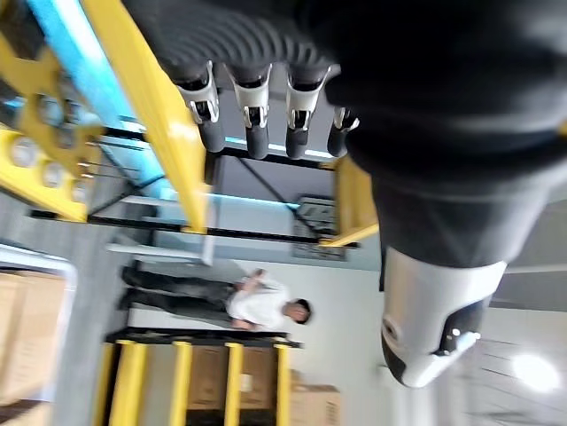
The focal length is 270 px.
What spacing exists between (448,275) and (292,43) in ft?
0.318

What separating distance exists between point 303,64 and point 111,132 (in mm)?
1328

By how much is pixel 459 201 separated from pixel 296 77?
0.320 ft

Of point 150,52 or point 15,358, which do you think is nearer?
point 150,52

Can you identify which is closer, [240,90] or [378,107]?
[378,107]

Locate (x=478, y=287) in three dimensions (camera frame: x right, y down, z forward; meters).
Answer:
(0.075, 0.026, 0.107)

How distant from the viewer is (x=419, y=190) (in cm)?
7.5

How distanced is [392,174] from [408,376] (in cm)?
15.2

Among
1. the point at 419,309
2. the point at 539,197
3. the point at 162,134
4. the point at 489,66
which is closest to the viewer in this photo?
the point at 489,66

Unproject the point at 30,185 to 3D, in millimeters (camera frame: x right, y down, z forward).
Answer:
(-785, -108, 806)

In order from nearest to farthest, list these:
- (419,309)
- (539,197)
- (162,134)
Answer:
(539,197) < (419,309) < (162,134)

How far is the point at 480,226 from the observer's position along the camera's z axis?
86 millimetres

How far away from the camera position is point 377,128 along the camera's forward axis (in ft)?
0.225

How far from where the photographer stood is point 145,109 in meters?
0.359

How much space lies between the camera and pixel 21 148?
0.746 metres

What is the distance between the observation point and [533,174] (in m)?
0.072

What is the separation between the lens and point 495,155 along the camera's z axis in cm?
6.9

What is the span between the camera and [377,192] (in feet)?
0.268

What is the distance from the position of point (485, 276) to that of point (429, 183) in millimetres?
55

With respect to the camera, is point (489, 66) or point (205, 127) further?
point (205, 127)

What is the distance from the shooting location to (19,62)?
69.9 cm

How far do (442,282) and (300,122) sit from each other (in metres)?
0.128

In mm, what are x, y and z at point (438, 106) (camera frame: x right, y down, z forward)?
(35, -27, 63)
